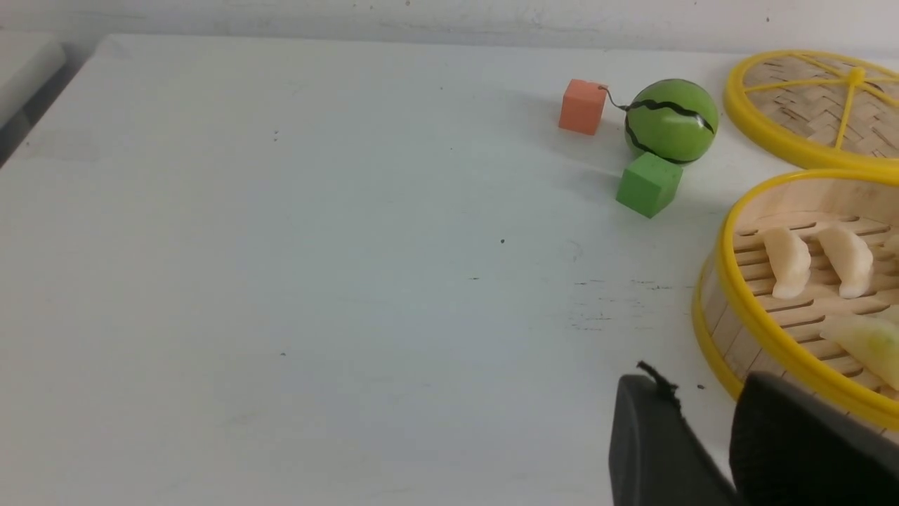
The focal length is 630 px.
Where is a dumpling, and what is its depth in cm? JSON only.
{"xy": [784, 247], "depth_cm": 42.6}
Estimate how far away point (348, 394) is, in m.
0.390
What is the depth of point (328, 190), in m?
0.531
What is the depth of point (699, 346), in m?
0.425
